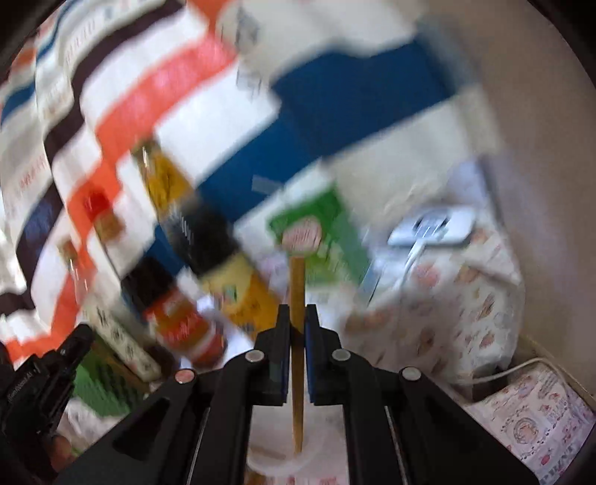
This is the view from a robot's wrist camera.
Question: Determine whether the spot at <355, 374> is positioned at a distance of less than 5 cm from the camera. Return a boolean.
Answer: False

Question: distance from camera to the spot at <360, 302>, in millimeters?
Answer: 201 mm.

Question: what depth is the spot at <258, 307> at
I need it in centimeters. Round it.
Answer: 20 cm.

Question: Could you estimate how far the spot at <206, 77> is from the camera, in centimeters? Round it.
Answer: 17 cm.

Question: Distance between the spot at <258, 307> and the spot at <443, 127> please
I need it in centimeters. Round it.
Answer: 22 cm.

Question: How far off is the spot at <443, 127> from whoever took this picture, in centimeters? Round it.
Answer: 13 cm.

